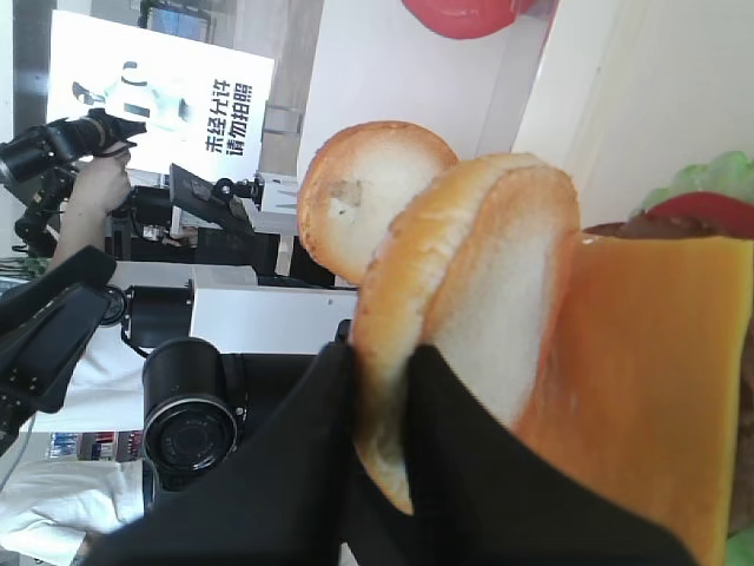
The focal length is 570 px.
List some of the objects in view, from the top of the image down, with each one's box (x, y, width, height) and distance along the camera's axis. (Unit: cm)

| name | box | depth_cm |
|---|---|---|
| white sign | [47, 11, 228, 171] | 264.2 |
| green lettuce leaf | [631, 151, 123, 65] | 16.9 |
| red tomato slice | [647, 191, 107, 48] | 15.4 |
| orange cheese slice | [515, 238, 238, 328] | 15.2 |

